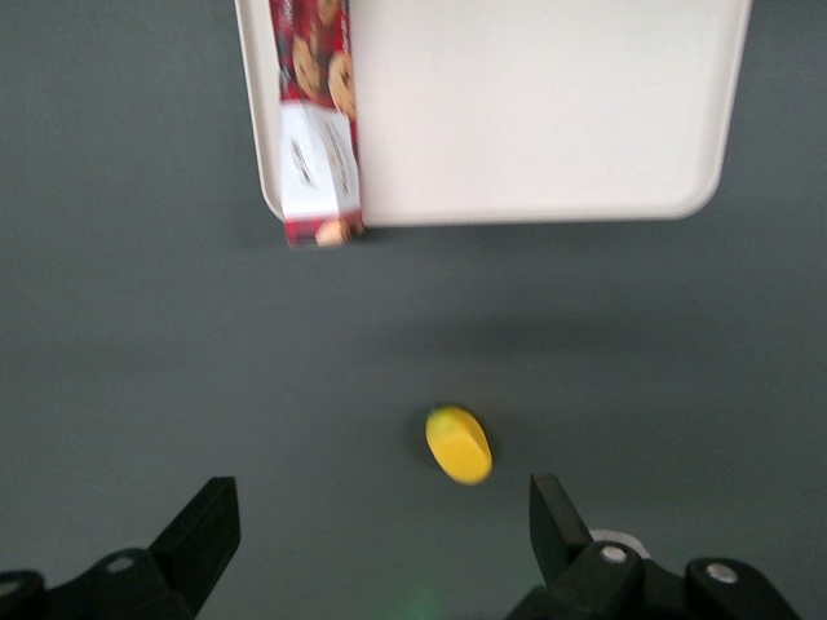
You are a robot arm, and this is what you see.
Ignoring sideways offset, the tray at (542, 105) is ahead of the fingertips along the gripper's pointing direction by 25 cm.
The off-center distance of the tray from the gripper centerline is 11 cm right.
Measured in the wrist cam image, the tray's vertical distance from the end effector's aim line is 18 cm up.
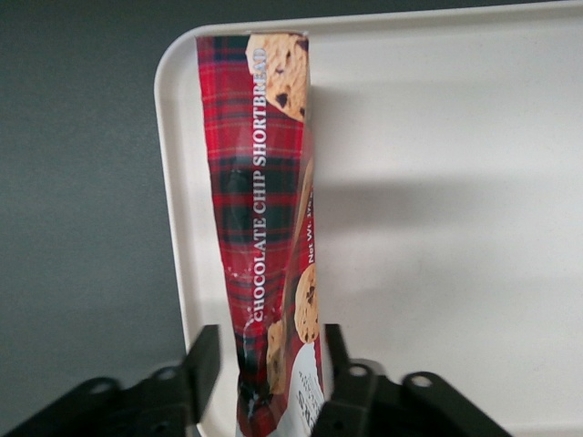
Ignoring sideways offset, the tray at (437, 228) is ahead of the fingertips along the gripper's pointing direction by 4 cm.
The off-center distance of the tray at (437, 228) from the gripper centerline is 9 cm right.
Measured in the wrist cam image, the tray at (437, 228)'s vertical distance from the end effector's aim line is 4 cm up.
